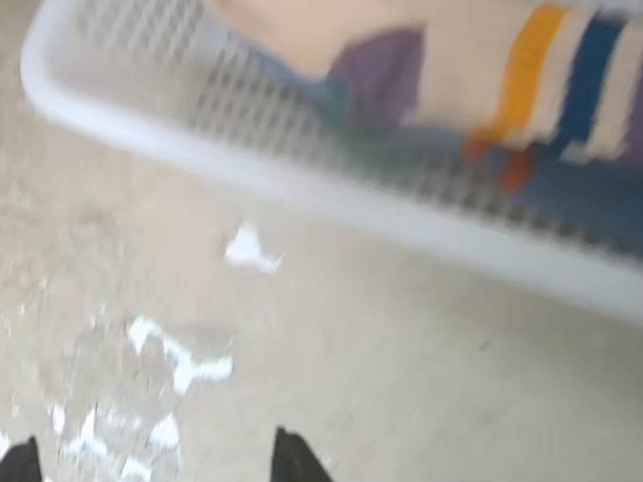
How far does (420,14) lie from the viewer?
10.94 inches

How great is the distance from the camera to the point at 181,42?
29.5 centimetres

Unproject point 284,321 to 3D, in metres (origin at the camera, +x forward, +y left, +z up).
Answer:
(0.282, 0.022, -0.037)

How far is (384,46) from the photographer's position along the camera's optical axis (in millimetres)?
270

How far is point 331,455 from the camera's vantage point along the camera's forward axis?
265 millimetres

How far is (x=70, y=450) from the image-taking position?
0.270 m

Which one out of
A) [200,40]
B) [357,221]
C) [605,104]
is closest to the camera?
[357,221]

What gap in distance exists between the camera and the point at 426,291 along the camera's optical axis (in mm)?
282

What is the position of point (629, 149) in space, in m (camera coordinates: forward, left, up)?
(0.254, -0.113, 0.036)

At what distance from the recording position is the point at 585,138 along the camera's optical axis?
0.257 meters

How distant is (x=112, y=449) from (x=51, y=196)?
0.485 feet

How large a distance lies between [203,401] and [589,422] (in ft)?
0.525

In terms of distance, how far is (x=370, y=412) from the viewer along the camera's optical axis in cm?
26.9

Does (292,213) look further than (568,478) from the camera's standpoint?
Yes

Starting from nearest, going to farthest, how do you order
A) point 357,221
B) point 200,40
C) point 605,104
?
point 357,221 < point 605,104 < point 200,40

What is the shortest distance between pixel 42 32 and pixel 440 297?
22.1 centimetres

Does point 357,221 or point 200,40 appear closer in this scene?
point 357,221

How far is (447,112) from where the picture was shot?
263 mm

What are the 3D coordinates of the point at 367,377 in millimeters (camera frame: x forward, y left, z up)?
(274, -16, -57)

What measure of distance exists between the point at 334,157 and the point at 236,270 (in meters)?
0.078

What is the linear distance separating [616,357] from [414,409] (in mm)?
81

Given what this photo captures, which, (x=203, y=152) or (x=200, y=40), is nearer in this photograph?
(x=203, y=152)

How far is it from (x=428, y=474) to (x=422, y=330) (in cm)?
5.6
